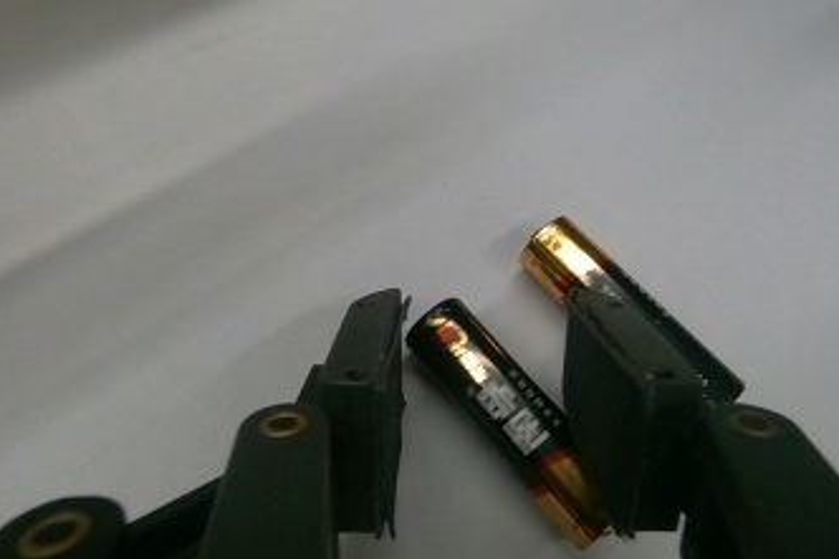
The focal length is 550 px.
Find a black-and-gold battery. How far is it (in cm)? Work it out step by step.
Location: (509, 416)
Endpoints: (428, 313), (606, 524)
Size in pixels = √((606 − 428)² + (524 − 313)²) = 276 px
Actual size ≈ 4.9 cm
Depth = focal length × actual size ÷ size in pixels = 550 × 4.9 ÷ 276 = 9.8 cm
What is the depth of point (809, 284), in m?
0.125
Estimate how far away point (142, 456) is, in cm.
10.1
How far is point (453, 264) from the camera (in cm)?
12.3
